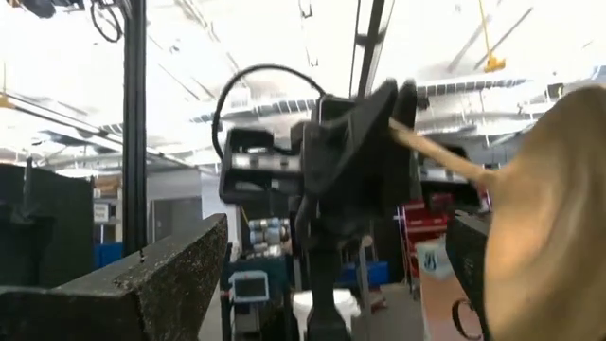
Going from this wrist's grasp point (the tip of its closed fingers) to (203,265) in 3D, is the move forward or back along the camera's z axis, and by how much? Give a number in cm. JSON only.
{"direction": "back", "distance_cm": 2.3}

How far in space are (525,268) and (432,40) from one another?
3.813 meters

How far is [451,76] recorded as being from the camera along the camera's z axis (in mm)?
3920

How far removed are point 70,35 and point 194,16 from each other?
3.663ft

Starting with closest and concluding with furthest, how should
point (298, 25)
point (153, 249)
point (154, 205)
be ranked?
1. point (153, 249)
2. point (298, 25)
3. point (154, 205)

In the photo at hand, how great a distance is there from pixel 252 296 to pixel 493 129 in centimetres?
433.8

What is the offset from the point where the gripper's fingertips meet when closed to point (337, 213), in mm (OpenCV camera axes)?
(12, 10, 101)

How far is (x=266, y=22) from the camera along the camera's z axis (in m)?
3.033

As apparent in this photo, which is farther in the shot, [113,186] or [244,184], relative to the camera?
[113,186]

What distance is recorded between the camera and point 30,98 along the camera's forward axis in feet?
11.171

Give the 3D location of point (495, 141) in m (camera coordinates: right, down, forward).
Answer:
(2.969, -0.475, 4.700)

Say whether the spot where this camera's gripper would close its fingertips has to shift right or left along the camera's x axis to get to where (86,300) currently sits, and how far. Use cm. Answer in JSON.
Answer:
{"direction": "left", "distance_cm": 4.5}

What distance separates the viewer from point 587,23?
10.431ft

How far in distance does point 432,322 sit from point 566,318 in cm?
29.1

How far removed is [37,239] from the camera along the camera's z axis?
2.155 meters

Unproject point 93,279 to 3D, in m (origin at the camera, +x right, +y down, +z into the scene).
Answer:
(-0.042, 0.022, 0.060)

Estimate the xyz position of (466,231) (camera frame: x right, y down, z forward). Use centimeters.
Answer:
(4.8, 1.8, 9.1)

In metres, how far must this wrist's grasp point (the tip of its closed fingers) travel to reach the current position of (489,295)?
0.050

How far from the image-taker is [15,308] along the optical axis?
3.7cm

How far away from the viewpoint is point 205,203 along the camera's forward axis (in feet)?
16.287

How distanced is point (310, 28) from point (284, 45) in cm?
37.4

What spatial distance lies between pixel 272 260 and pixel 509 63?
3700 mm

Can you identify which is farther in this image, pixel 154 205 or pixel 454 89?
pixel 154 205

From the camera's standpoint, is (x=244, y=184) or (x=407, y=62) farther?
(x=407, y=62)

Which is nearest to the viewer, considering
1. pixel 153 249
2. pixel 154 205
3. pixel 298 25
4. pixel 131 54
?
pixel 153 249

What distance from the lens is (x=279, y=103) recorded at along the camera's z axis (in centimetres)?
395.7

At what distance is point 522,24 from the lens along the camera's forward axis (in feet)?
10.336
